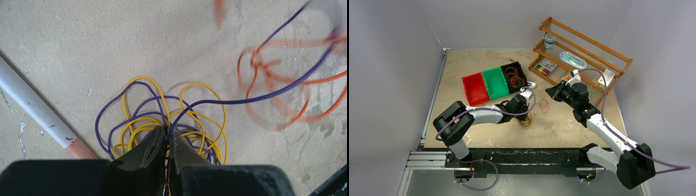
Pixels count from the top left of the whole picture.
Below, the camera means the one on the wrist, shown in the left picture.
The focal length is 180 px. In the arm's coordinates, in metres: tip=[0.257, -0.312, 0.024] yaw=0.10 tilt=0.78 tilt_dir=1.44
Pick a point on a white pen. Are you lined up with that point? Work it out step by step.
White pen: at (36, 110)
Spot straight below the gripper: (164, 126)
Error right in the picture ≈ -0.095 m
Error up in the picture ≈ 0.019 m
Picture right, in the arm's axes = (cos(yaw), sin(yaw)) = (cos(0.10), sin(0.10)) = (0.995, 0.100)
Picture up, in the arm's axes = (-sin(yaw), cos(yaw)) = (-0.100, 0.995)
Move = error right × picture right + error up × picture up = -0.095 × (0.995, 0.100) + 0.019 × (-0.100, 0.995) = (-0.096, 0.009) m
New position = tip + move = (0.257, -0.312) + (-0.096, 0.009) = (0.161, -0.303) m
Distance to move = √((-0.096)² + 0.009²) = 0.096 m
Lined up (within 0.02 m)? 0.096 ≥ 0.02, so no
